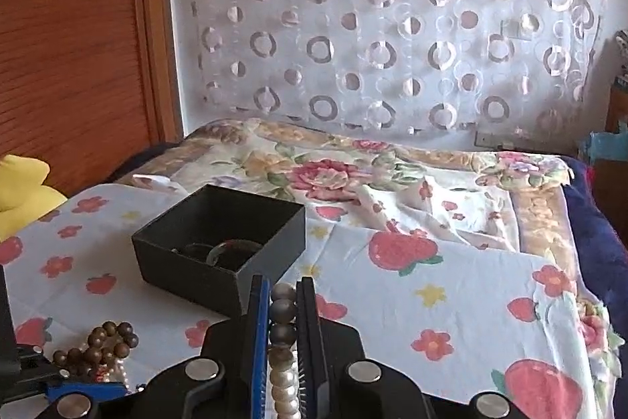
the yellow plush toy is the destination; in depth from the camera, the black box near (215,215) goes farther
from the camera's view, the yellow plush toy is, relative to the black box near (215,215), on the left.
